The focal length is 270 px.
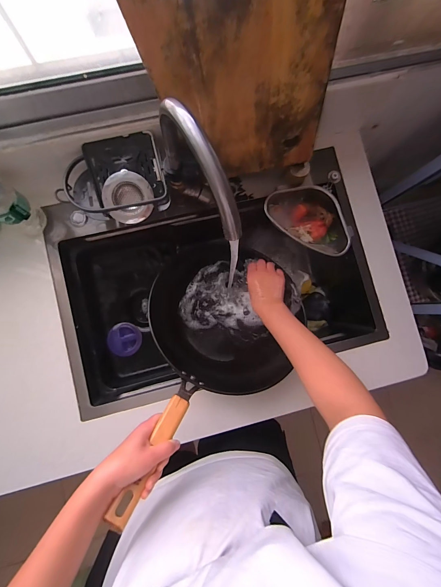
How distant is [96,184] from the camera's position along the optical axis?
48.3 centimetres

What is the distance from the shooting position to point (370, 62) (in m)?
0.466

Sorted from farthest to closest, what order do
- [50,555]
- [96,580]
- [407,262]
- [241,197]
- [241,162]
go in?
[407,262]
[241,197]
[241,162]
[96,580]
[50,555]

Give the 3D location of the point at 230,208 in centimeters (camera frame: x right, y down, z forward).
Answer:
(1.1, -9.6, 30.7)

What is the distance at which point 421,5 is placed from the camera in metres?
0.391

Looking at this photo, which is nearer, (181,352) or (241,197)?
(181,352)

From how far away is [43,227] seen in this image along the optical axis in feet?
1.879

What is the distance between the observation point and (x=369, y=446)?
29.6 centimetres

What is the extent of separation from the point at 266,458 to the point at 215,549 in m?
0.238

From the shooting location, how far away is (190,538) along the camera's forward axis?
33.7cm

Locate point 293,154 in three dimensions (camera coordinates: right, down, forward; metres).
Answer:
(0.148, -0.281, 0.552)

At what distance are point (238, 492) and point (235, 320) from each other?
1.030 feet

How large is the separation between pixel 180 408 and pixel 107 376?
269 mm

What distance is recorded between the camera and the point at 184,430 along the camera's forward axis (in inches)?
22.65

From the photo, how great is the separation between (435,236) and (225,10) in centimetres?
99.1

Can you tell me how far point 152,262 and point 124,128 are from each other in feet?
1.064

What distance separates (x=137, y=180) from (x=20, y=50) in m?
0.250

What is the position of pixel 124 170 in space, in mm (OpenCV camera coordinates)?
(-167, -213, 470)

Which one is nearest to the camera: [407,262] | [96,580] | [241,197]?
[96,580]

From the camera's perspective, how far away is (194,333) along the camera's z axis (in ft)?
1.979

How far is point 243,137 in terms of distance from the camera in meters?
0.497

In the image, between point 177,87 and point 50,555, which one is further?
point 177,87

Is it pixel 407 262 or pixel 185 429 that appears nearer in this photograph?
pixel 185 429
